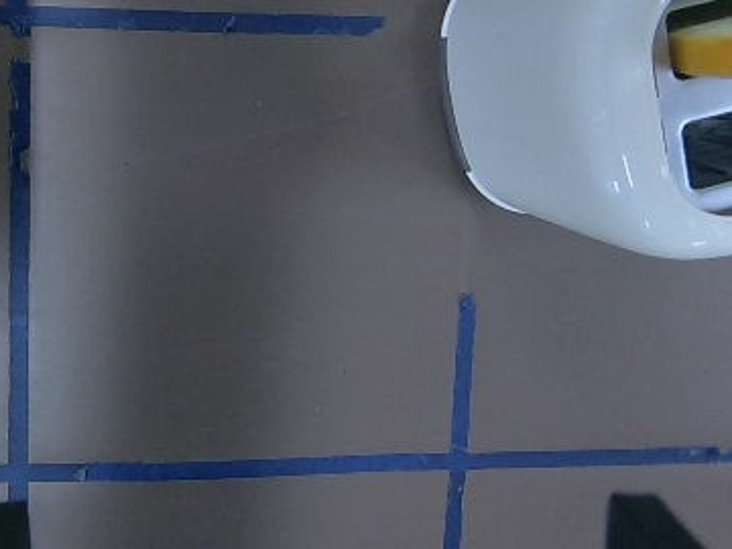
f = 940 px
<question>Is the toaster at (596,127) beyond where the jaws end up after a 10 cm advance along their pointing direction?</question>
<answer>yep</answer>
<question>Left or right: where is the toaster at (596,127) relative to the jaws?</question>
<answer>right</answer>
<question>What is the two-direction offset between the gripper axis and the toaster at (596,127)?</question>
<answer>right by 11.6 cm; up by 5.7 cm</answer>
